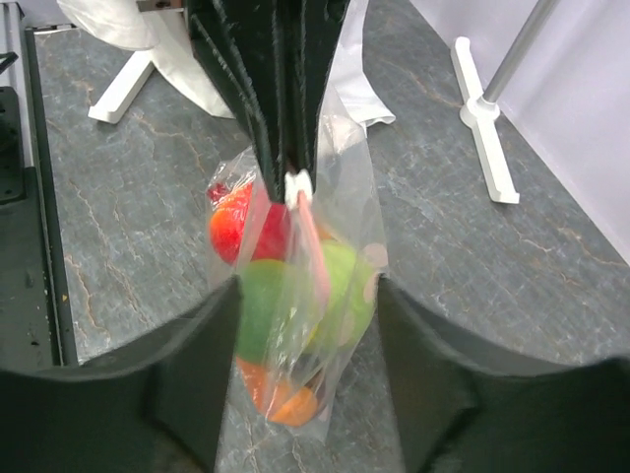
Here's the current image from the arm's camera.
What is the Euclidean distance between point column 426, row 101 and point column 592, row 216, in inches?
Just about 12.4 inches.
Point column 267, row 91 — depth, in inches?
Approximately 5.2 inches.
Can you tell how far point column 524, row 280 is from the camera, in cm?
The camera is 50.8 centimetres from point column 524, row 280.
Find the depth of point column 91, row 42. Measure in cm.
It's 61.9 centimetres away.
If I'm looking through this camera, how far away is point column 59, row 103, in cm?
The camera is 54.9 centimetres from point column 59, row 103.
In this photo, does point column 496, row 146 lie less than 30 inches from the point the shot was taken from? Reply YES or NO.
YES.
